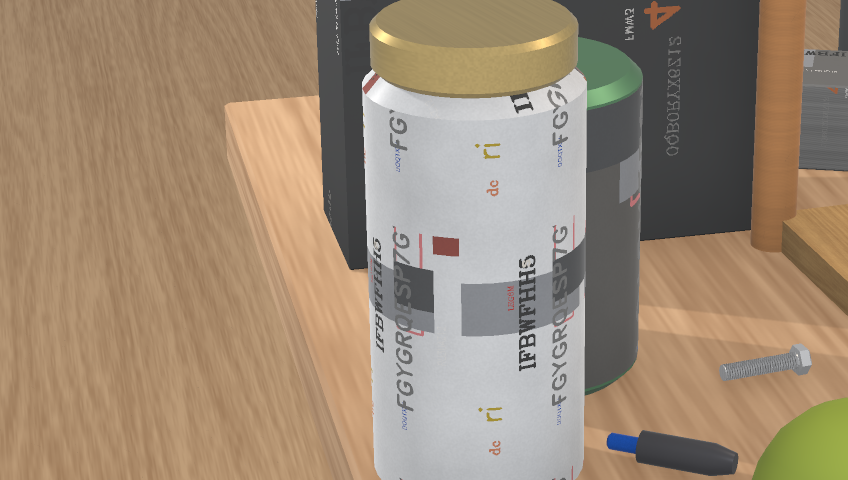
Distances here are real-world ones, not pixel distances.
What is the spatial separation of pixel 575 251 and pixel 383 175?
6.3 centimetres

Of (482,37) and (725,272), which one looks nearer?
(482,37)

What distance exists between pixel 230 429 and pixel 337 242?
5.697 ft

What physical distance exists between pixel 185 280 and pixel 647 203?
215.7 cm

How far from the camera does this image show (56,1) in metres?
4.200

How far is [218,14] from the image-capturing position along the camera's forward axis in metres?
4.105

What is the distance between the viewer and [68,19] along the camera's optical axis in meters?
4.095

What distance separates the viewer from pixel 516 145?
64.9cm

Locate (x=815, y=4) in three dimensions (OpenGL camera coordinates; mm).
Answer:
(704, 423, -4088)

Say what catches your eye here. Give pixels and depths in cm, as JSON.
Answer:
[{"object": "plug", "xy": [677, 452], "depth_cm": 72.0}]

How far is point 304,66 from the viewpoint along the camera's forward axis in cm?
382.3

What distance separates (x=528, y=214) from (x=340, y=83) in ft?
0.693

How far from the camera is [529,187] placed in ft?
2.151

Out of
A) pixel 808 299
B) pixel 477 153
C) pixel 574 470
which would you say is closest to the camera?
pixel 477 153

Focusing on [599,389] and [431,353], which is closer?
[431,353]

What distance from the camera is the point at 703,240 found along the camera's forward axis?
35.38 inches

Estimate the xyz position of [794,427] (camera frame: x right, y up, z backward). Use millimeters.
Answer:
(103, -52, -630)

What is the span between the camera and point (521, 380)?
67.9cm
